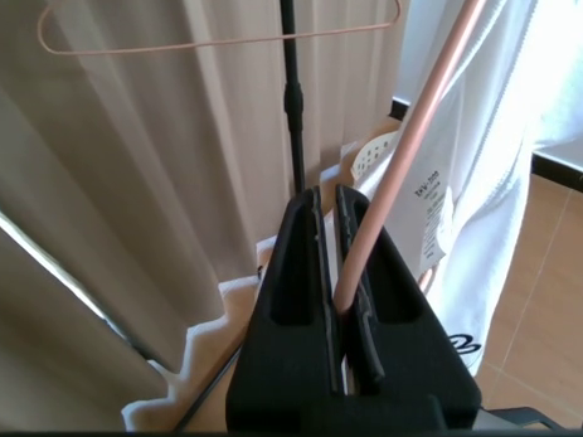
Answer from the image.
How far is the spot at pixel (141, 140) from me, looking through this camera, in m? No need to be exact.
About 0.70m.
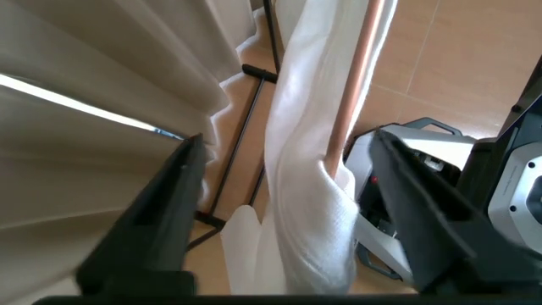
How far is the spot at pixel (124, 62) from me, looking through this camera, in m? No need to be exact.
About 0.59m.
